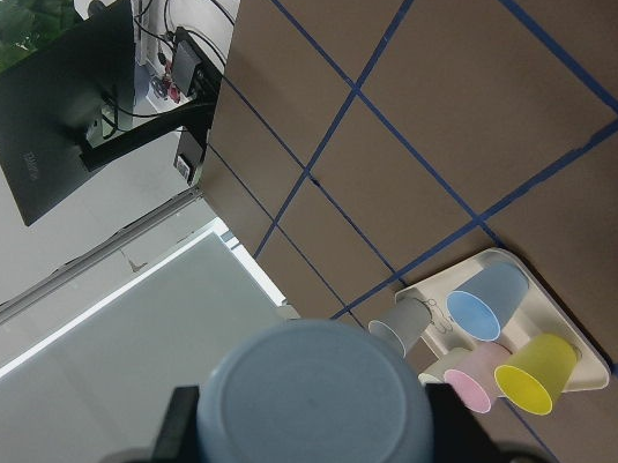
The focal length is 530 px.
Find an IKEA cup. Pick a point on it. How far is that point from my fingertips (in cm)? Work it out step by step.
Where the fingertips would meet: at (311, 413), depth: about 16.0 cm
IKEA cup: at (531, 378), depth: about 64.2 cm
Forward = object depth - fingertip depth = 64.2 - 16.0 = 48.2 cm
Right of the fingertips: about 29.8 cm
Down from the fingertips: about 14.0 cm
Straight-line distance = sqrt(forward^2 + right^2 + down^2) = sqrt(48.2^2 + 29.8^2 + 14.0^2) = 58.4 cm
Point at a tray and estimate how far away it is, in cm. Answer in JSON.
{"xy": [540, 314], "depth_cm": 69.3}
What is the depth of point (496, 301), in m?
0.64
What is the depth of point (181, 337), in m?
2.42
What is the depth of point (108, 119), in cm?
114.5
